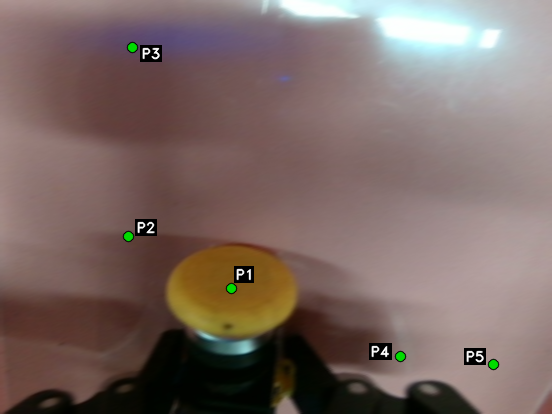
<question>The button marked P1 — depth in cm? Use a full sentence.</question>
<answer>The button marked P1 lies at roughly 12.0 cm from the camera.</answer>
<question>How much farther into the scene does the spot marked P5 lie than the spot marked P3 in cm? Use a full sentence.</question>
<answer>The front-to-back separation from the spot marked P3 back to the spot marked P5 is 3.7 cm.</answer>
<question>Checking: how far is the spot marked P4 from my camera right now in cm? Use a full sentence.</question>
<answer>The distance from the camera to the spot marked P4 comes out to 15.3 cm.</answer>
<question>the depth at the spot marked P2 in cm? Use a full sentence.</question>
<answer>By my estimate, the spot marked P2 is 14.0 cm from the camera.</answer>
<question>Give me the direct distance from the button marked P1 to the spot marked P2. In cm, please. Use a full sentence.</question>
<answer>The distance from the button marked P1 to the spot marked P2 is 4.7 cm.</answer>
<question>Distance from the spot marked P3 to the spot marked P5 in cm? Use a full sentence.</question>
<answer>The distance from the spot marked P5 to the spot marked P3 is 16.9 cm.</answer>
